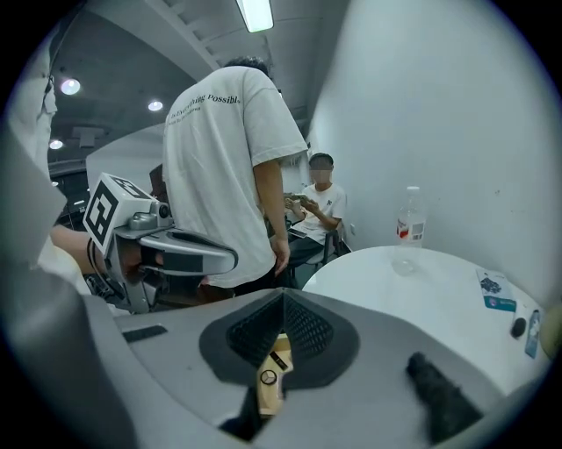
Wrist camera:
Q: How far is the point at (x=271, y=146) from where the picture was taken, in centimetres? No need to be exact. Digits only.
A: 32
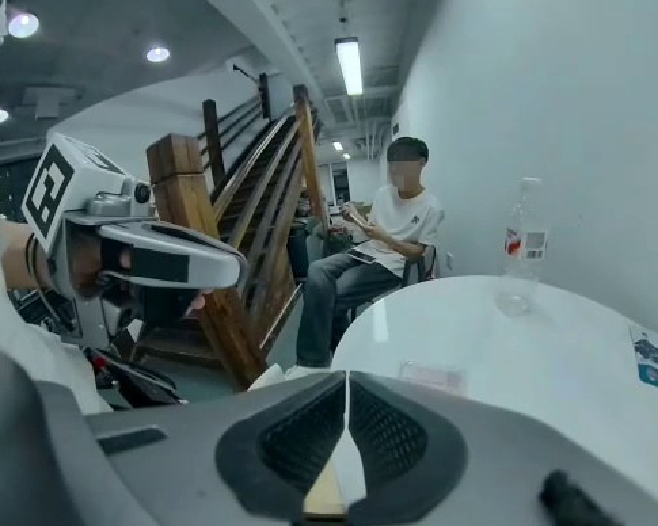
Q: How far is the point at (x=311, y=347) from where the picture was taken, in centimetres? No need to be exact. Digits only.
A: 86
